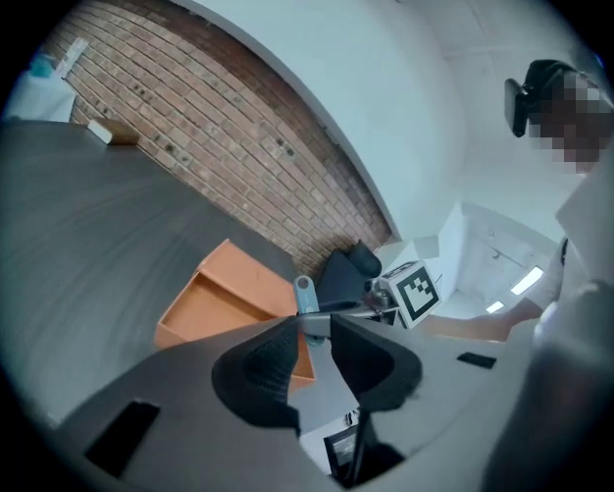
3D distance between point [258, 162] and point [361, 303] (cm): 71.5
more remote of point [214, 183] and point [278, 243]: point [278, 243]
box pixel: [213, 305]
